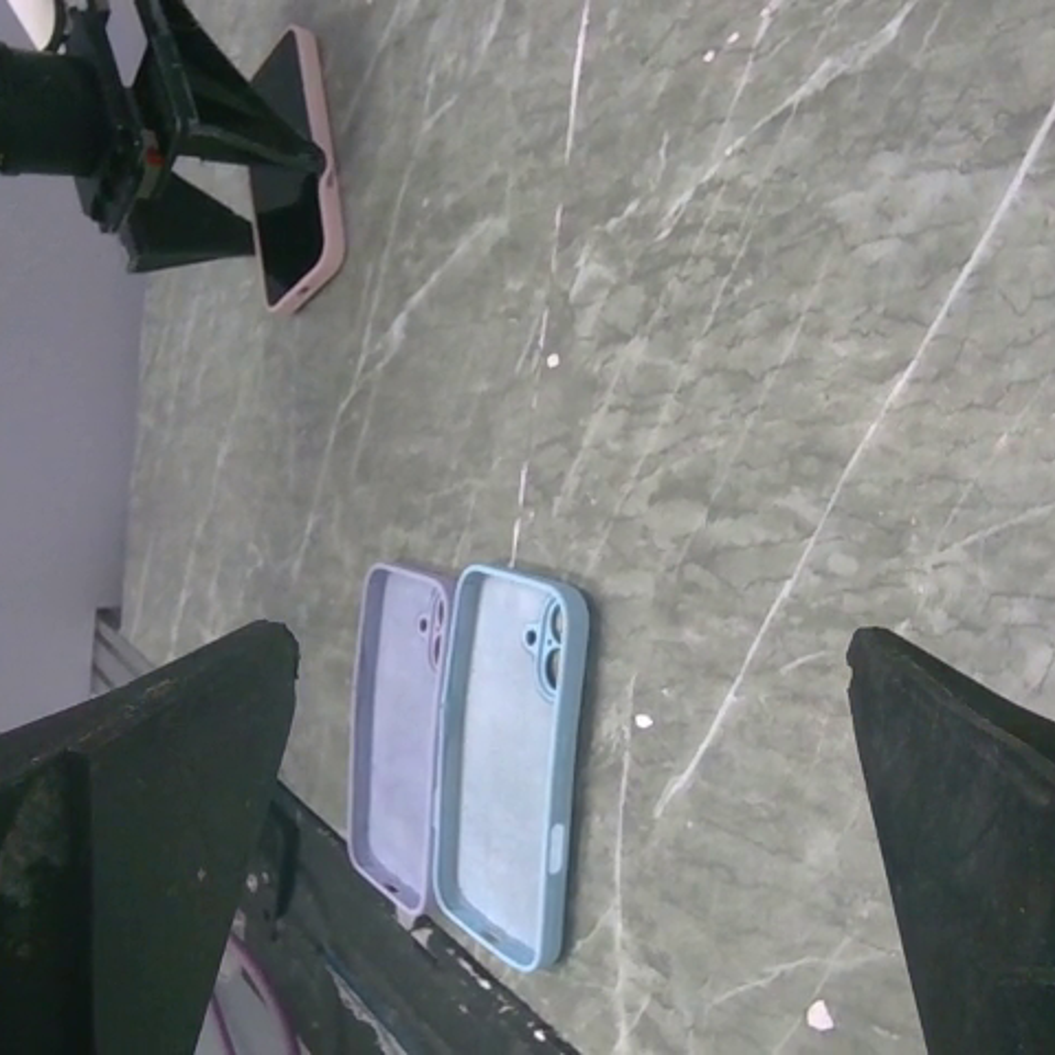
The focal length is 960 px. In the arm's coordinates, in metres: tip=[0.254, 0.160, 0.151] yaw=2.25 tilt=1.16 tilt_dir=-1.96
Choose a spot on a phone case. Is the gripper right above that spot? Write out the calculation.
Phone case: pixel (519, 614)
Spot straight below the gripper: (994, 618)
Error right in the picture ≈ -0.192 m
Error up in the picture ≈ -0.003 m
Picture right, in the arm's axes = (cos(yaw), sin(yaw)) = (cos(2.25), sin(2.25)) = (-0.628, 0.778)
Picture up, in the arm's axes = (-sin(yaw), cos(yaw)) = (-0.778, -0.628)
Move = error right * picture right + error up * picture up = -0.192 * (-0.628, 0.778) + (-0.003) * (-0.778, -0.628) = (0.123, -0.147) m
New position = tip + move = (0.254, 0.160) + (0.123, -0.147) = (0.377, 0.013) m
Distance to move = sqrt(0.123^2 + (-0.147)^2) = 0.192 m
Lined up (within 0.02 m)? 0.192 >= 0.02, so no
